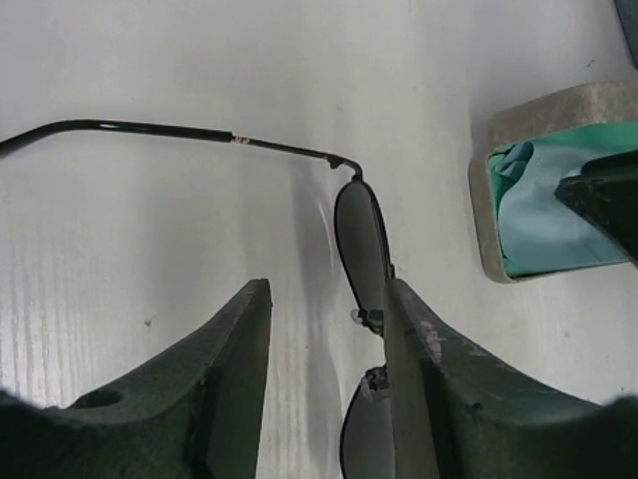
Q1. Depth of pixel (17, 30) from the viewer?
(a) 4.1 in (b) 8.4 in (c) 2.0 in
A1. b

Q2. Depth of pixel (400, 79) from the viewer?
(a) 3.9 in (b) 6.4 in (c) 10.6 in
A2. c

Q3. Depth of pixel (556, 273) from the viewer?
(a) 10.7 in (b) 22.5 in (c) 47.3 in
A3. a

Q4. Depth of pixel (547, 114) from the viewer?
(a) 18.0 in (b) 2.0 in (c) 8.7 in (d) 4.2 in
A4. c

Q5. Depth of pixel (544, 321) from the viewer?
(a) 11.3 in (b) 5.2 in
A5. a

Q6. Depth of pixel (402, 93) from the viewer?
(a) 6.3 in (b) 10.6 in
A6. b

